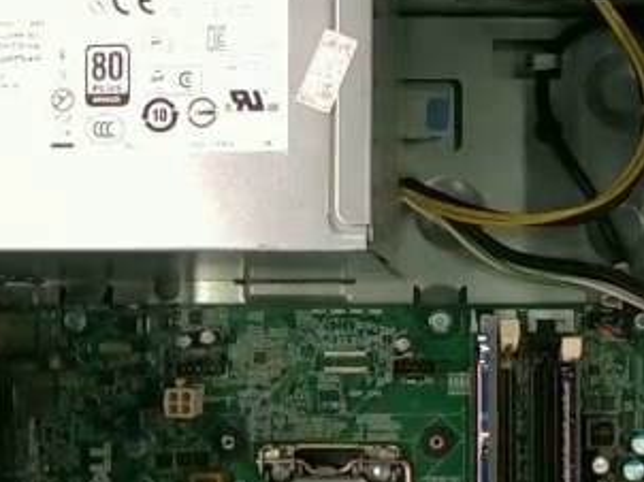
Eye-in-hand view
Need to know how much deeper the spot at pixel [512, 33] is than the spot at pixel [129, 88].

Around 14 cm deeper.

Compare the spot at pixel [165, 99] with the spot at pixel [502, 201]: which one is closer to the camera?

I'd say the spot at pixel [165, 99].

Any idea how far the spot at pixel [129, 88] is from the spot at pixel [395, 380]?

Around 16 cm.

What is the distance between the camera and the spot at pixel [161, 35]?

Looks like 17 cm.

Can you measure the spot at pixel [165, 99] to the spot at pixel [512, 33]?

The distance is about 18 cm.

What's the length of the vector from the spot at pixel [201, 320] to the spot at pixel [161, 35]?

It comes to 16 cm.

In this photo, does the spot at pixel [201, 320] lie less than 70 cm from the point the shot was taken from? Yes or no?

yes

Can you tell how far the spot at pixel [395, 380] is from the camera?

Close to 30 cm.

